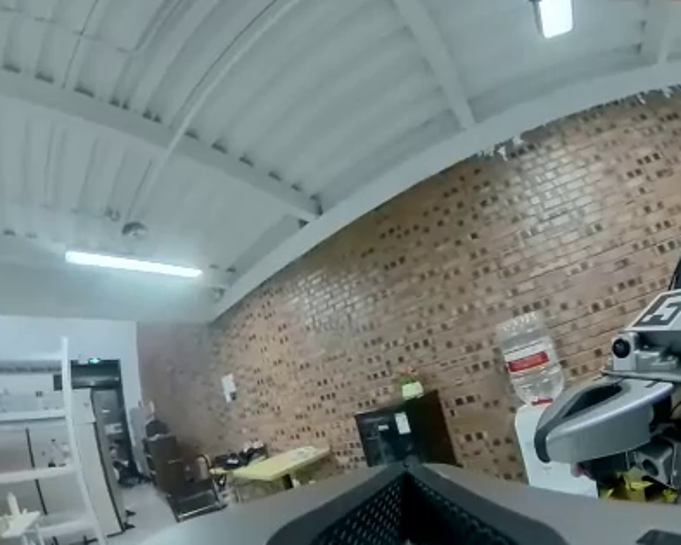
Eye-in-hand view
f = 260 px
The point at x=287, y=227 is farther from the camera than the point at x=474, y=448 by 162 centimetres.
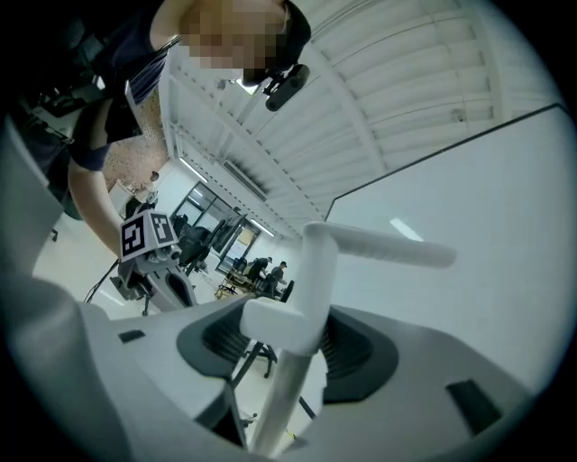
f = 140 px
The point at x=234, y=254 is farther from the camera than the point at x=215, y=133 by 188 centimetres.
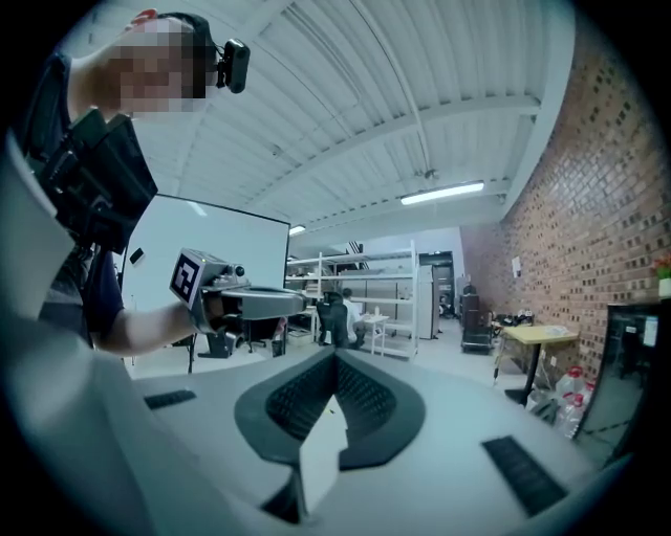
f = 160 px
The point at x=438, y=261 is farther from the camera than the point at x=423, y=322 by 343 centimetres.
